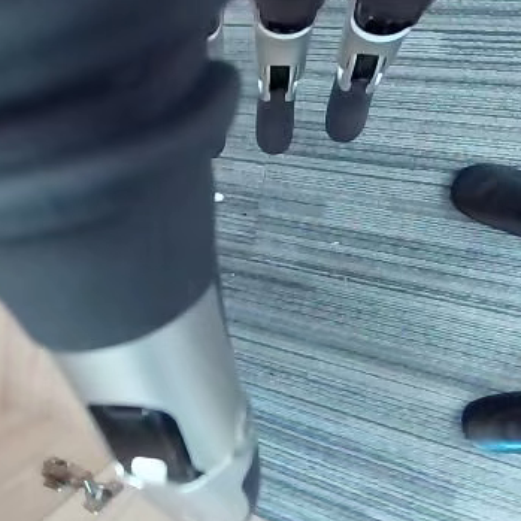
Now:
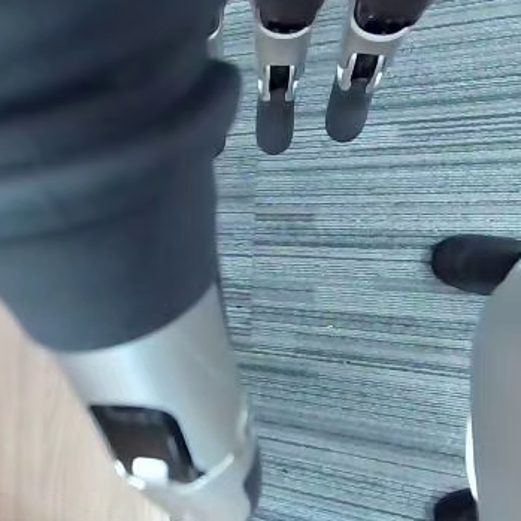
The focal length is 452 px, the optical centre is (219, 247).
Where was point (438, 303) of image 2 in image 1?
[449, 230]
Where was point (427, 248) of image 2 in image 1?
[450, 172]
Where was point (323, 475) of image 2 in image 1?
[307, 380]
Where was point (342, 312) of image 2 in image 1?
[350, 229]
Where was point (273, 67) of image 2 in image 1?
on the gripper
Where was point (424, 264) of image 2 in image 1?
[443, 189]
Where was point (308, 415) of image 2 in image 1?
[300, 325]
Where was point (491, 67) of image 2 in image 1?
out of view
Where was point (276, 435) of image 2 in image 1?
[267, 340]
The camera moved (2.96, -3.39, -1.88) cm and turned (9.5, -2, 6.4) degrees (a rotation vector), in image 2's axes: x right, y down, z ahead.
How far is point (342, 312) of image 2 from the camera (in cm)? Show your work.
Match in image 1: (350, 229)
Lens distortion: small
Without the rotation = (350, 229) rotated by (-9.5, 2, -6.4) degrees = (369, 289)
Parallax in x = 369 − 342 = 27 px
Pixels from centre = 369 − 219 = 150 px
Depth = (focal length × move right − pixels from centre × move ahead) / parallax = (452 × 2.96 − 150 × (-1.88)) / 27 = (1337.92 − (-282)) / 27 = 1619.92 / 27 = 60.0 cm
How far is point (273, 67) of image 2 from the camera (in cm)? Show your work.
Match in image 1: it moves with the camera, so can't triangulate
Depth ≈ 16.2 cm
